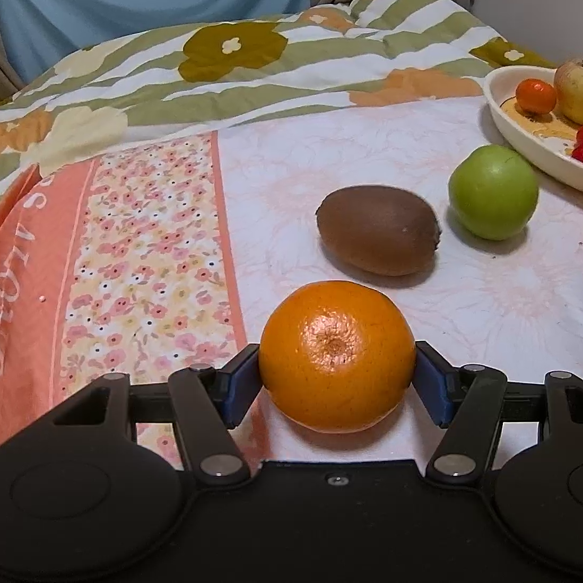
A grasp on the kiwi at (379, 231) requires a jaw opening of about 6.3 centimetres.
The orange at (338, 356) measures 5.5 centimetres across.
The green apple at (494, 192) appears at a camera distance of 19.7 centimetres.
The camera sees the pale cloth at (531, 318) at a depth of 19.1 centimetres.
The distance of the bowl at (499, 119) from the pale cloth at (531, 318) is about 15.8 centimetres.
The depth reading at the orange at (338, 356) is 12.6 centimetres.
